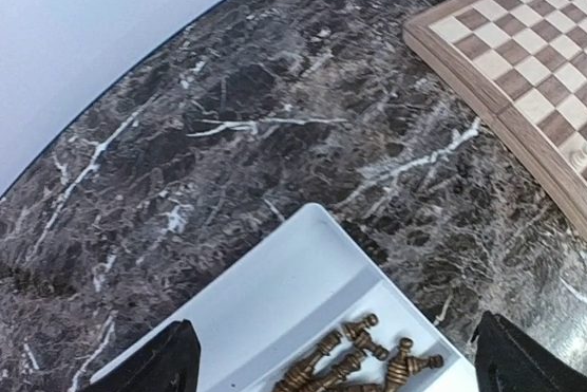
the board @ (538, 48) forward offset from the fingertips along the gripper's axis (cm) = 27.8
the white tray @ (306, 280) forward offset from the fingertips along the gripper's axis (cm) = 15.2
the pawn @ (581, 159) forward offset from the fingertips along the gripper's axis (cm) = 17.6
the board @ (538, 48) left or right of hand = right
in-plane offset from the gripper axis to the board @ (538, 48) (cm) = right 21.4 / up 5.3
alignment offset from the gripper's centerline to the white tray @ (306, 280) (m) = left 0.021 / down 0.123
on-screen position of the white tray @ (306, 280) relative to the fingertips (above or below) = above
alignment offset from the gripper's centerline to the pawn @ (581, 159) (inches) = right 8.5 / down 1.0
